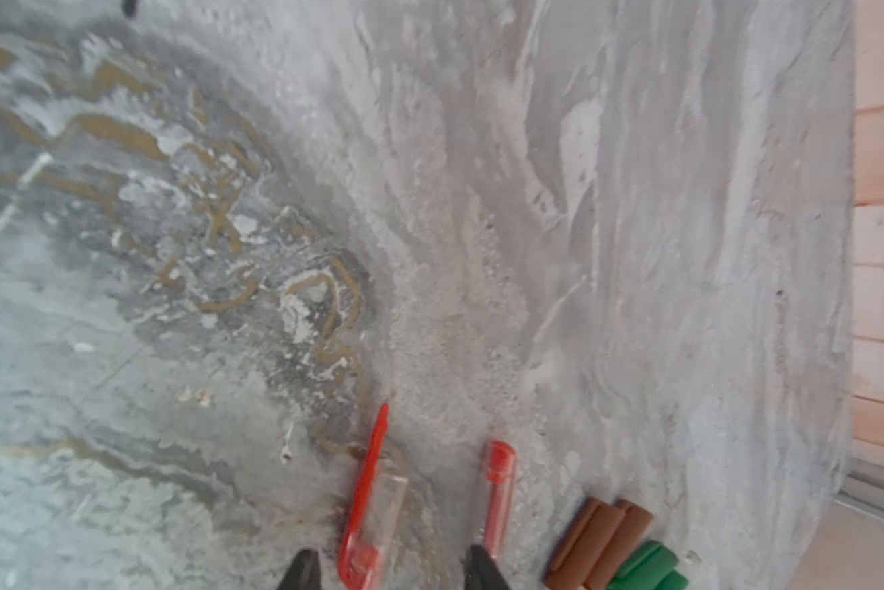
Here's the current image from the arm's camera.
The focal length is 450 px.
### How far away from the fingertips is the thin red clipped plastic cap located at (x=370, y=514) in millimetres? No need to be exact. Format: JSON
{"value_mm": 35}

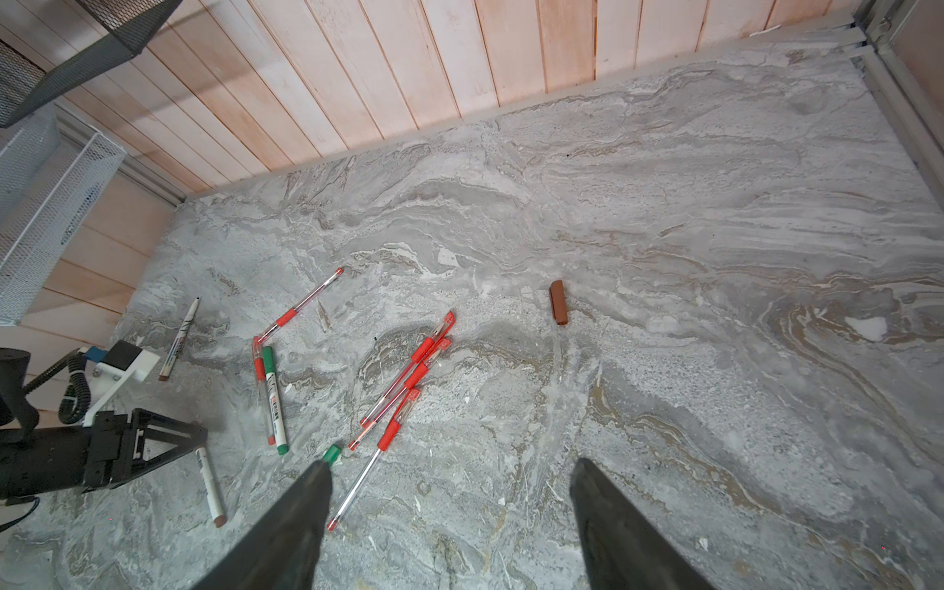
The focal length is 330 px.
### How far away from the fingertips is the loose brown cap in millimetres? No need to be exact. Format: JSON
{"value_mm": 257}

